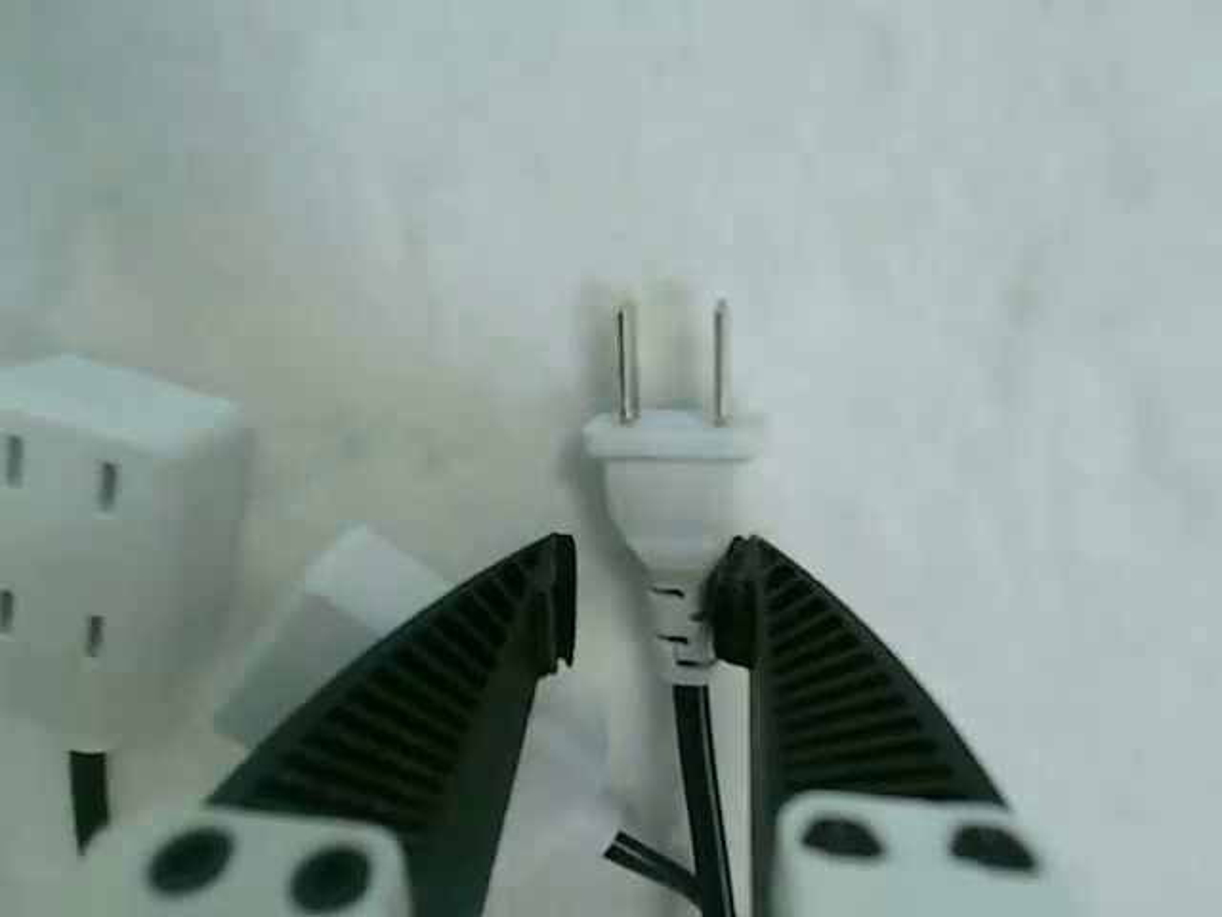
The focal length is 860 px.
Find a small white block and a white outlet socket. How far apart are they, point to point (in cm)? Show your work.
Small white block: pixel (316, 621), depth ≈ 13.2 cm
White outlet socket: pixel (94, 524), depth ≈ 12.5 cm
Gap across the image ≈ 3.3 cm
Depth gap = 13.2 - 12.5 = 0.7 cm
Straight-line distance = √(gap across the image² + depth gap²) = √(3.3² + 0.7²) = 3.4 cm
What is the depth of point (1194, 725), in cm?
13.1
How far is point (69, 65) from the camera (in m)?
0.122
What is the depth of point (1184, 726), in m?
0.131
